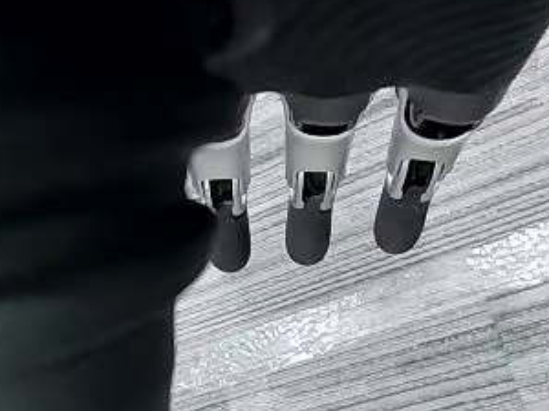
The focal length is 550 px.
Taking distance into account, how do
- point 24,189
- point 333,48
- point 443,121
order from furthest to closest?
1. point 443,121
2. point 333,48
3. point 24,189

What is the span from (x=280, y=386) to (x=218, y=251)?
1.487 ft

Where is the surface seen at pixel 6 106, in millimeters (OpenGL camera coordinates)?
(-22, 8, -47)

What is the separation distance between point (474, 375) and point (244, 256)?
0.421 m

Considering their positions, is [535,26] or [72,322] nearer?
[72,322]

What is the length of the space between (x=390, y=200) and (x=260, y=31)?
0.098 meters

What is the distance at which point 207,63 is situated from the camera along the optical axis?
0.068 meters

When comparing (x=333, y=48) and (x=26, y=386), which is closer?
(x=26, y=386)

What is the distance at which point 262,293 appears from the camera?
24.37 inches

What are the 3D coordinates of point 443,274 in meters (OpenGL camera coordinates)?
(0.167, -0.070, -0.551)

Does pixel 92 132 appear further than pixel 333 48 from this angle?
No

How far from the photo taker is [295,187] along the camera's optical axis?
0.582 feet

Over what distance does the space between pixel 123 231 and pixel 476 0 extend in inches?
2.31

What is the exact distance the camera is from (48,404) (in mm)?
53

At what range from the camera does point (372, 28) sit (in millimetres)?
85

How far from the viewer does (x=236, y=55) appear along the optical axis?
7.6 cm

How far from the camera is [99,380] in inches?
2.24

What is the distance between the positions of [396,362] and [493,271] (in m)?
0.129

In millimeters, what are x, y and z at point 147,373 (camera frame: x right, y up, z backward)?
(-15, -20, -63)

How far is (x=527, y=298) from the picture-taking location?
1.698ft

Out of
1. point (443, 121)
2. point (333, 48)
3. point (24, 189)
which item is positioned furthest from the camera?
point (443, 121)

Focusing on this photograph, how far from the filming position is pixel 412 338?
0.545 meters
